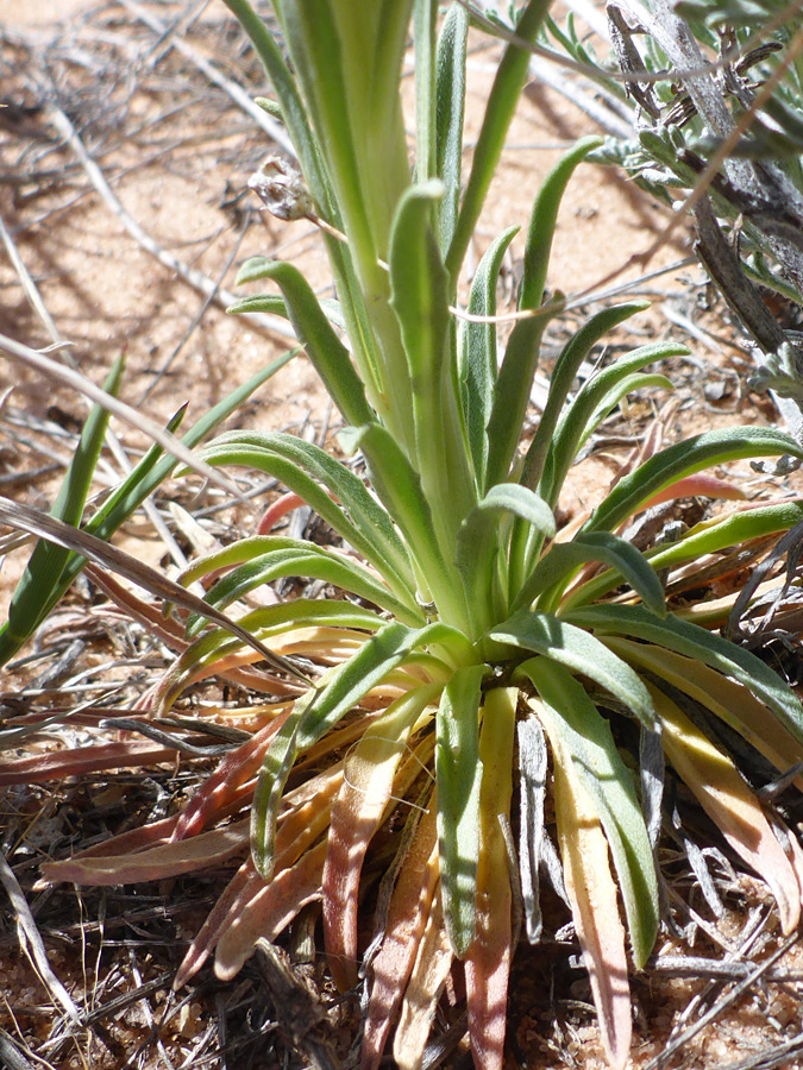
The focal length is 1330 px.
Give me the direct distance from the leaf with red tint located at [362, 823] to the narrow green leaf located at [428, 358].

84mm or so.

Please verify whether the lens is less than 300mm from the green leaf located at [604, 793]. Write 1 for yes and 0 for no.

1

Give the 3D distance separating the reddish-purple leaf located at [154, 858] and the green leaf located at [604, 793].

I get 81mm.

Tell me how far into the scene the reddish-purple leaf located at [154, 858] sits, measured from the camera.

Depth: 238mm.

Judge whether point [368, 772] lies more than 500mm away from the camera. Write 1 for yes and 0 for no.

0

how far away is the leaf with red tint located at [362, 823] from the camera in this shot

About 236mm from the camera.

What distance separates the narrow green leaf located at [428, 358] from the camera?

Looks like 211mm.

